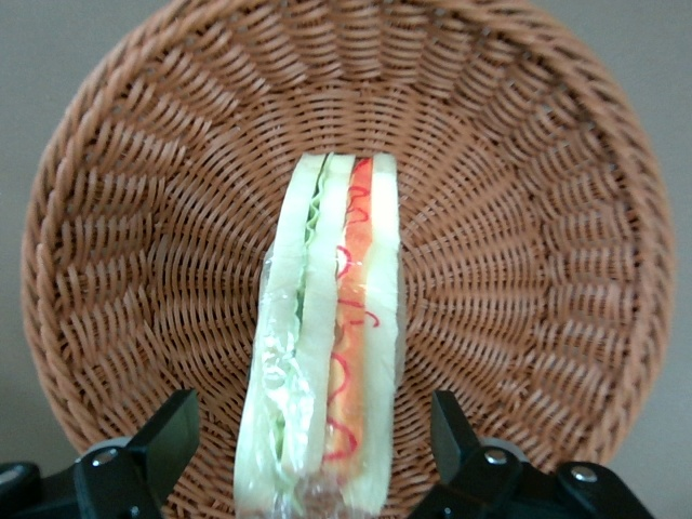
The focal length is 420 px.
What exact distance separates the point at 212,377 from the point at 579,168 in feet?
0.73

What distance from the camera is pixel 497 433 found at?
9.22 inches

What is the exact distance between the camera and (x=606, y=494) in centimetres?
9.1

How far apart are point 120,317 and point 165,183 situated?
7.4cm

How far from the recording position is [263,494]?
126 millimetres

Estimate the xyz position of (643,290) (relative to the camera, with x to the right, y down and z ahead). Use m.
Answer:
(0.136, 0.012, 0.192)

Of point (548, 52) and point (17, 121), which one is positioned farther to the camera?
point (17, 121)

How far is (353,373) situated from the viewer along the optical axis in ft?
0.45

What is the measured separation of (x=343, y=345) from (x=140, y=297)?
0.14 m

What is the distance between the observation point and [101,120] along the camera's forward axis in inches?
6.97

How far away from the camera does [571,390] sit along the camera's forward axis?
0.714 feet

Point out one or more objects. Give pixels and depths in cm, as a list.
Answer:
- sandwich [330,346]: 14.0 cm

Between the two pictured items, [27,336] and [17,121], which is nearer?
[27,336]

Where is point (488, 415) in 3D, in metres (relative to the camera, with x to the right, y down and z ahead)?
(0.080, 0.087, 0.241)

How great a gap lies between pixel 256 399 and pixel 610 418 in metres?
0.17

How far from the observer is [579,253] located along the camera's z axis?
0.22m

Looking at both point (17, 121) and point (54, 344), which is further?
point (17, 121)

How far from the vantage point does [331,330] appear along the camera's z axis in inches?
5.58
